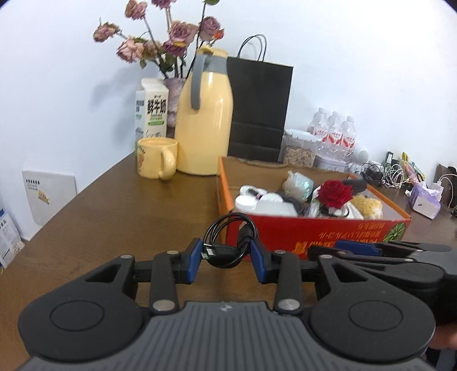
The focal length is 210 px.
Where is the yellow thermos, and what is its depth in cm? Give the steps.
Pixel: (204, 125)
Edge pixels: (177, 107), (232, 114)
Span in the image = sqrt((232 - 177)^2 + (114 - 107)^2) = 55 px
Physical span: about 13.3 cm
Distance from the camera = focal length * physical span / span in the image = 210 * 13.3 / 55 = 50.8 cm
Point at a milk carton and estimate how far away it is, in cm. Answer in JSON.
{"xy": [152, 111], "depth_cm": 51.9}
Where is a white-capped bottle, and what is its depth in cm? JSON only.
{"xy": [248, 204], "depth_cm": 28.7}
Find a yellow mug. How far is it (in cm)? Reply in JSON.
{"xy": [155, 161], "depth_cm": 44.1}
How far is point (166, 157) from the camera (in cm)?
41.7
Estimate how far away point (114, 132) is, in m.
0.707
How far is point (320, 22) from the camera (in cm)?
54.9
